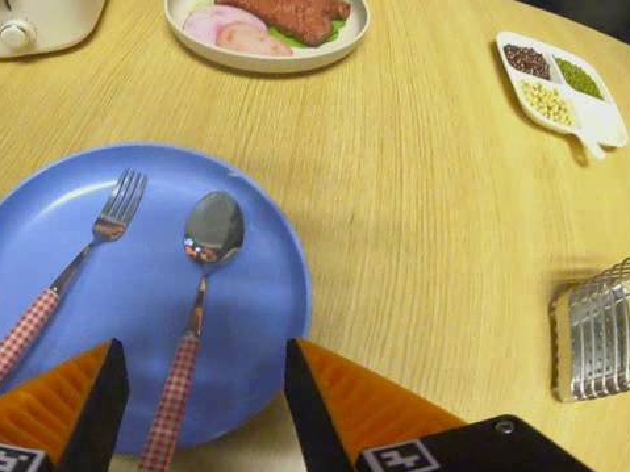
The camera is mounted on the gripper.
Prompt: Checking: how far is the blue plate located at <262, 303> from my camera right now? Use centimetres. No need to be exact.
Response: 24 centimetres.

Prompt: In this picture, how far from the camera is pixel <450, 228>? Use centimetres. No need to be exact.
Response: 30 centimetres.

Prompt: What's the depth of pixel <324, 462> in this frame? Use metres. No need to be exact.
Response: 0.10 metres.

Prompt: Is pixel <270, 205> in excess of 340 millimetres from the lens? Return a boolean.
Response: False

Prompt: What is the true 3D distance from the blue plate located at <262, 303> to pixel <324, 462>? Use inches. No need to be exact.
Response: 6 inches.

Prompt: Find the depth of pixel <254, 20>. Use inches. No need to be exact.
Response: 14 inches.

